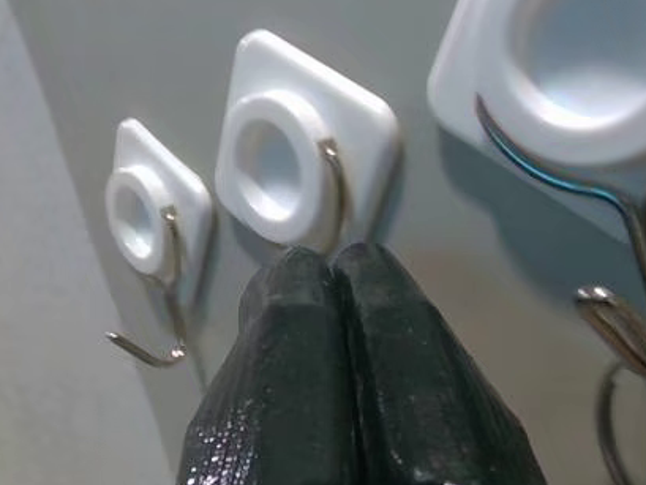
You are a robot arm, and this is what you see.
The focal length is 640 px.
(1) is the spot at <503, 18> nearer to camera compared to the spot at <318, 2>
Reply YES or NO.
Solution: YES
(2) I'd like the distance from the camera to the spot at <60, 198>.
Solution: 8.9 in
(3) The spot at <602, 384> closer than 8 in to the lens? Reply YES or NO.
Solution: YES
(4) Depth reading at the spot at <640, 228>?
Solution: 3.2 in
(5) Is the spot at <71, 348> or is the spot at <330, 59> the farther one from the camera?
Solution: the spot at <71, 348>
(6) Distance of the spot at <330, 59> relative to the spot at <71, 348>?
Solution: 8.2 in
